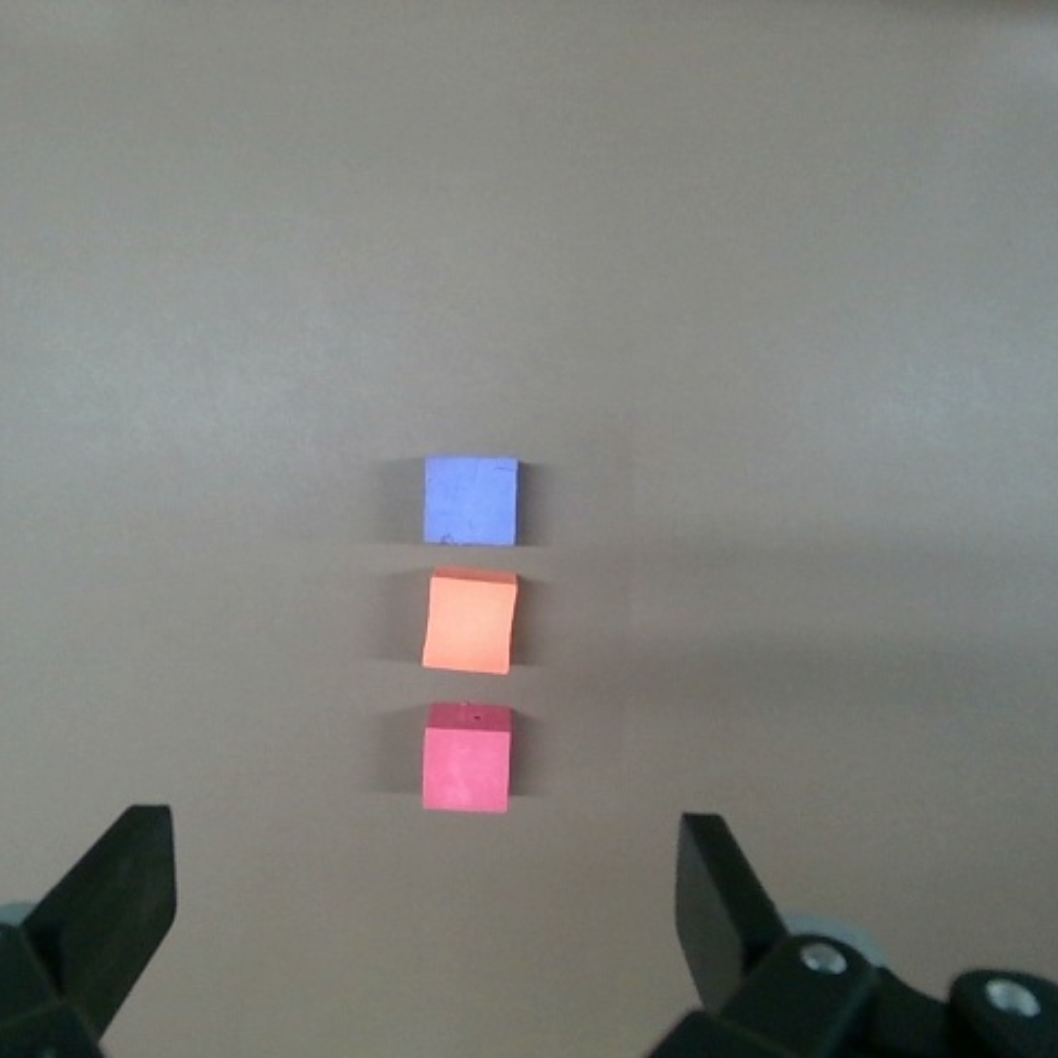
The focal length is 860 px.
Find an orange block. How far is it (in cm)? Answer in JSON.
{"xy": [470, 600], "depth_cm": 59.2}
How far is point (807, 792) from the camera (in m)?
0.652
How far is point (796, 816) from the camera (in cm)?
65.4
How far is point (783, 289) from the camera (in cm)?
61.8
